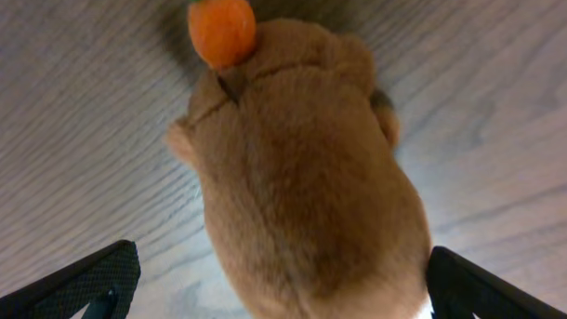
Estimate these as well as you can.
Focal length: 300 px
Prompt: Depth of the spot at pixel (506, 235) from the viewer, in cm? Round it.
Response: 18 cm

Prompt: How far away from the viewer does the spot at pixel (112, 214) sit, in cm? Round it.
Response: 17 cm

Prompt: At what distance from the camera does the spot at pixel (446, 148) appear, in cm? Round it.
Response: 15 cm

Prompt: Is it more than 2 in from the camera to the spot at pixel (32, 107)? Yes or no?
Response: Yes

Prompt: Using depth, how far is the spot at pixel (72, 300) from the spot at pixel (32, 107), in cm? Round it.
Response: 12 cm

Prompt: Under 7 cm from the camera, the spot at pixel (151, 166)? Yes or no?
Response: No

